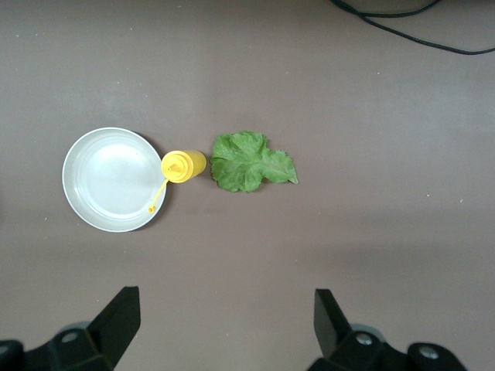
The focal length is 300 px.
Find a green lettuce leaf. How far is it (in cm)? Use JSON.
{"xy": [243, 161], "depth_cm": 54.9}
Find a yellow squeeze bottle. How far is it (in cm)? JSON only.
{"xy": [181, 165], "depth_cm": 42.2}
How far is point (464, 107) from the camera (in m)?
0.542
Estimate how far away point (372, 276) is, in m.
0.586
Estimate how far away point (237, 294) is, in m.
0.603
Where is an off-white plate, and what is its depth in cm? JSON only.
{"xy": [112, 177], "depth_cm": 57.5}
